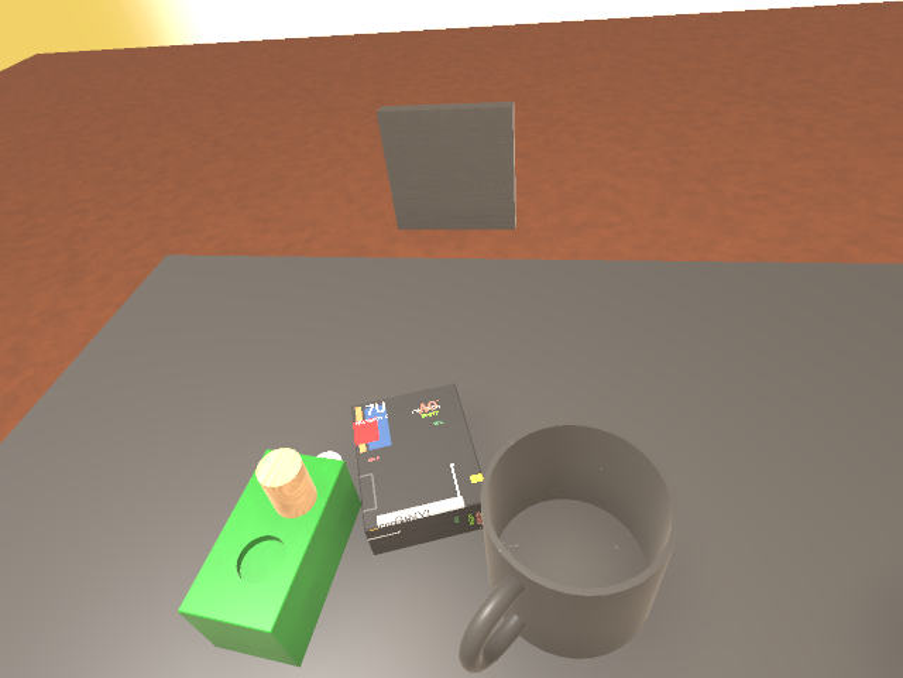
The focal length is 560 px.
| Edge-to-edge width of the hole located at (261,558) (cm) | 2.5 centimeters |
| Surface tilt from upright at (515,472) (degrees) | 0 degrees |
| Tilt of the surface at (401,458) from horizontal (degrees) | 0 degrees |
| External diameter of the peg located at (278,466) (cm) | 2.3 centimeters |
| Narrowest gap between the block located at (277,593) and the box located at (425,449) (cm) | 0.4 centimeters |
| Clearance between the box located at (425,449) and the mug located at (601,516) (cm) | 0.5 centimeters |
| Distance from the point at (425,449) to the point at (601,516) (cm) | 11.0 centimeters |
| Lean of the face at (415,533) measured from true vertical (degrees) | 0 degrees |
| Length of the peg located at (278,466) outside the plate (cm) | 3.0 centimeters |
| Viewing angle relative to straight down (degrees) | 47 degrees |
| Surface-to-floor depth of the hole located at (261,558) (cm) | 0.5 centimeters |
